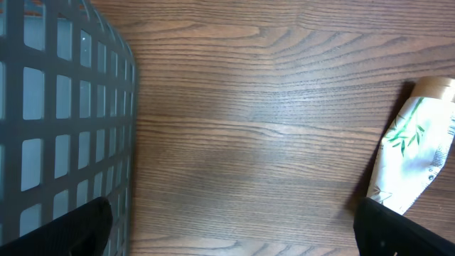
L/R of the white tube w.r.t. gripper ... Right.
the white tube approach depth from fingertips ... 16.3 cm.
